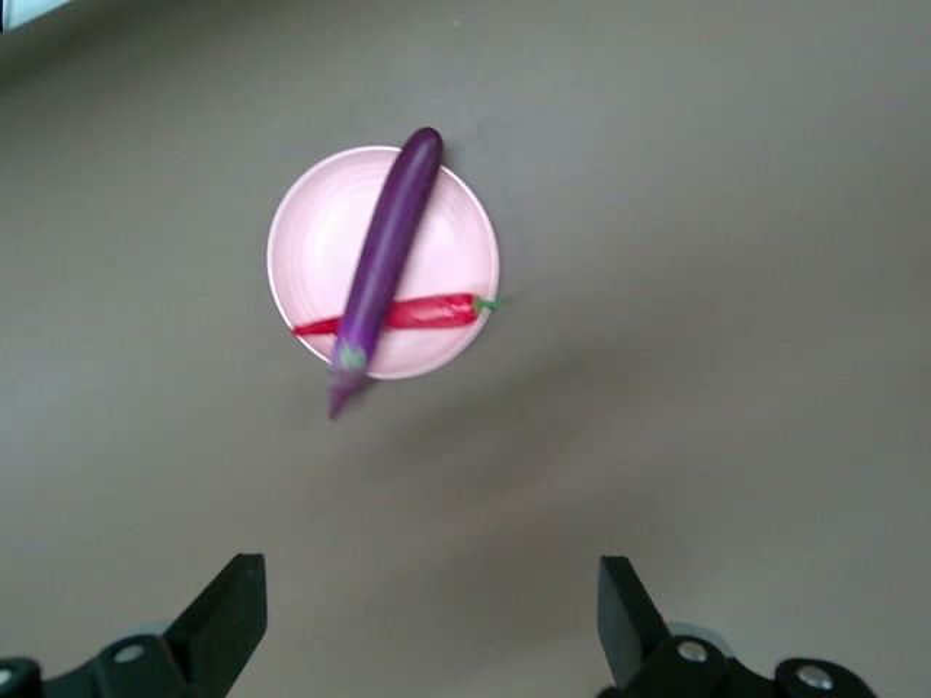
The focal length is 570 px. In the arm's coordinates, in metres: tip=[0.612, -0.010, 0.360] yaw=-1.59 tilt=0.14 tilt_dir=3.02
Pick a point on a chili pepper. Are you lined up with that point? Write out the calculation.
Chili pepper: pixel (457, 309)
Spot straight below the gripper: (463, 337)
Gap right in the picture ~ -0.005 m
Gap up in the picture ~ 0.025 m
Picture right, in the arm's axes = (cos(yaw), sin(yaw)) = (cos(-1.59), sin(-1.59)) = (-0.019, -1.000)
Picture up, in the arm's axes = (-sin(yaw), cos(yaw)) = (1.000, -0.019)
Move = gap right * picture right + gap up * picture up = -0.005 * (-0.019, -1.000) + 0.025 * (1.000, -0.019) = (0.025, 0.005) m
Goal = tip + move = (0.612, -0.010) + (0.025, 0.005) = (0.637, -0.005) m
Length of the move = sqrt(0.025**2 + 0.005**2) = 0.025 m
Lined up (within 0.02 m)? 0.025 >= 0.02, so no
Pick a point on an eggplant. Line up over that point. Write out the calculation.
Eggplant: pixel (412, 175)
Spot straight below the gripper: (463, 337)
Gap right in the picture ~ -0.038 m
Gap up in the picture ~ 0.138 m
Picture right, in the arm's axes = (cos(yaw), sin(yaw)) = (cos(-1.59), sin(-1.59)) = (-0.019, -1.000)
Picture up, in the arm's axes = (-sin(yaw), cos(yaw)) = (1.000, -0.019)
Move = gap right * picture right + gap up * picture up = -0.038 * (-0.019, -1.000) + 0.138 * (1.000, -0.019) = (0.139, 0.035) m
Goal = tip + move = (0.612, -0.010) + (0.139, 0.035) = (0.751, 0.025) m
Length of the move = sqrt(0.139**2 + 0.035**2) = 0.143 m
Lined up before the move (within 0.02 m)? 0.143 >= 0.02, so no
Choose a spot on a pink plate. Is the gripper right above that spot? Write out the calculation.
Pink plate: pixel (325, 211)
Spot straight below the gripper: (463, 337)
Gap right in the picture ~ -0.118 m
Gap up in the picture ~ 0.112 m
Picture right, in the arm's axes = (cos(yaw), sin(yaw)) = (cos(-1.59), sin(-1.59)) = (-0.019, -1.000)
Picture up, in the arm's axes = (-sin(yaw), cos(yaw)) = (1.000, -0.019)
Move = gap right * picture right + gap up * picture up = -0.118 * (-0.019, -1.000) + 0.112 * (1.000, -0.019) = (0.114, 0.116) m
Goal = tip + move = (0.612, -0.010) + (0.114, 0.116) = (0.726, 0.106) m
Length of the move = sqrt(0.114**2 + 0.116**2) = 0.163 m
Lined up (within 0.02 m)? 0.163 >= 0.02, so no
